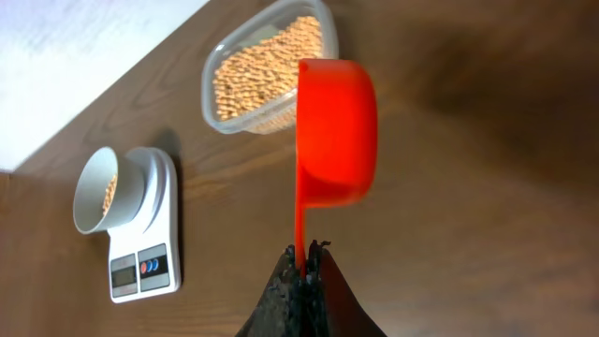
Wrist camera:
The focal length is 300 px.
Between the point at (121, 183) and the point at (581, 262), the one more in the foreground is the point at (581, 262).
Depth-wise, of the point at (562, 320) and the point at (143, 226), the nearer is the point at (562, 320).
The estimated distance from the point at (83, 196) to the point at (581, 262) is 564 millimeters.
